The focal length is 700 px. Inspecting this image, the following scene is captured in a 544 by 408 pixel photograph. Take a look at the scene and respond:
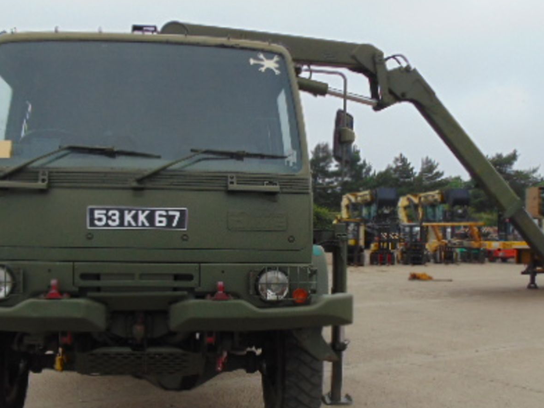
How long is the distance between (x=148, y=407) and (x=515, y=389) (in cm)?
337

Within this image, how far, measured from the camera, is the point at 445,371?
721cm

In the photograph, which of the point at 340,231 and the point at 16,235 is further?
the point at 340,231

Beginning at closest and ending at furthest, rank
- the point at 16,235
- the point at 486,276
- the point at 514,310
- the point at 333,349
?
the point at 16,235
the point at 333,349
the point at 514,310
the point at 486,276

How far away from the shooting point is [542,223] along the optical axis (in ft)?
56.7

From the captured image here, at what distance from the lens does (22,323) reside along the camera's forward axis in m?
3.49

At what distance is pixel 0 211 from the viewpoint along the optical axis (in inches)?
148

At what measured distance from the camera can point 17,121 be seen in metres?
4.08

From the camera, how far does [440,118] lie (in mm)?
8536

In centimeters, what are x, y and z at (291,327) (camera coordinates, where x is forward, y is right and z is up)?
(378, 11, -67)

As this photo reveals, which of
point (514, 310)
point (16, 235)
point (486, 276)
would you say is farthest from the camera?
point (486, 276)

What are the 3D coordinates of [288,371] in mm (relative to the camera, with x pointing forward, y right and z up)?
(4230, 102, -1024)

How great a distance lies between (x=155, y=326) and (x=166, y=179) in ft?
2.73

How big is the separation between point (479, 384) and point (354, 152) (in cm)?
283

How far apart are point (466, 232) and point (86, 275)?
90.7ft

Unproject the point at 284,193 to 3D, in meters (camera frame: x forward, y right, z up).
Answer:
(4.02, 0.07, 0.06)

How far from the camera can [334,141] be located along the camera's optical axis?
5.16 m

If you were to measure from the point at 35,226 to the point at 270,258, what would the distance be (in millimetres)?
1302

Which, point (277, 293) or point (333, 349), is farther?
point (333, 349)

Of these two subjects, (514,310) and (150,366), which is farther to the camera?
(514,310)

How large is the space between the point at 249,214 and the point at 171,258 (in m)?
0.51

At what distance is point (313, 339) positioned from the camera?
4.07 m

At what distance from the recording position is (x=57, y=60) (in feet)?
13.9
